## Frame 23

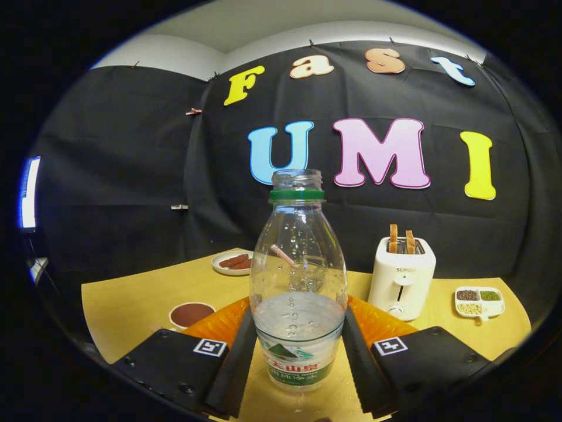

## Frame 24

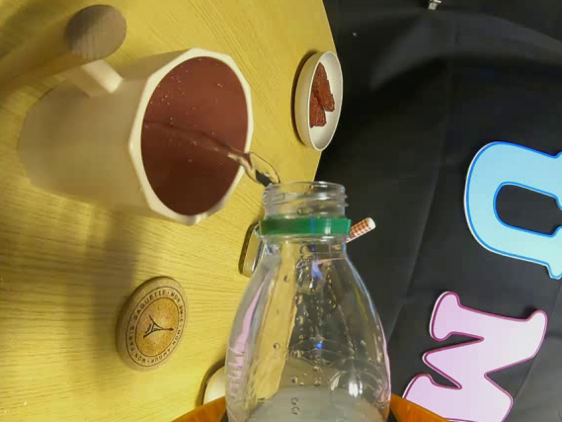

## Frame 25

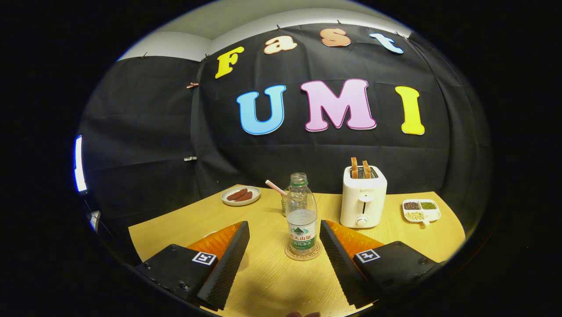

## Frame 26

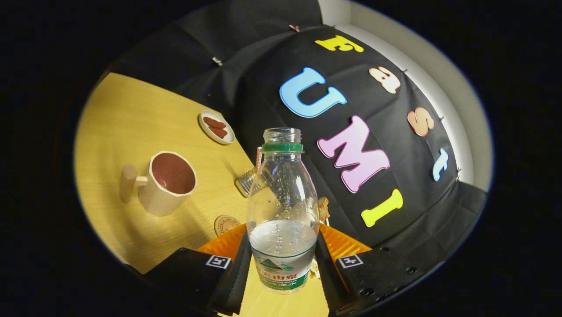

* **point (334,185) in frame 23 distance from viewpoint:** 65.2 cm.
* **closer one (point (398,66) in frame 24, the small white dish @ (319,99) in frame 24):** The small white dish @ (319,99) in frame 24.
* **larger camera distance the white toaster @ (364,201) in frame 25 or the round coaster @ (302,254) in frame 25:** The white toaster.
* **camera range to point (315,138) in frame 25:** 65.2 cm.
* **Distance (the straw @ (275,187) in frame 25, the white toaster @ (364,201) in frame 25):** 25.2 cm.
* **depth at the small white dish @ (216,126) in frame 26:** 56.9 cm.
